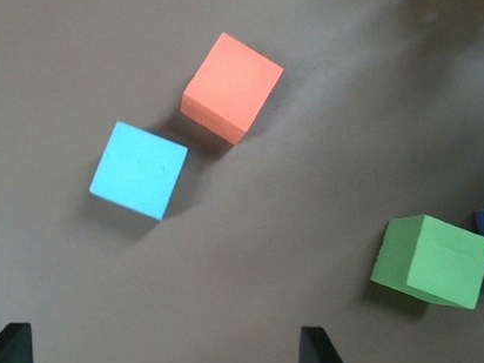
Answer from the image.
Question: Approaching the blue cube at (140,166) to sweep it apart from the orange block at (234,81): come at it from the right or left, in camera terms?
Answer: Right

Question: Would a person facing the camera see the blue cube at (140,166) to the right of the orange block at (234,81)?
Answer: Yes

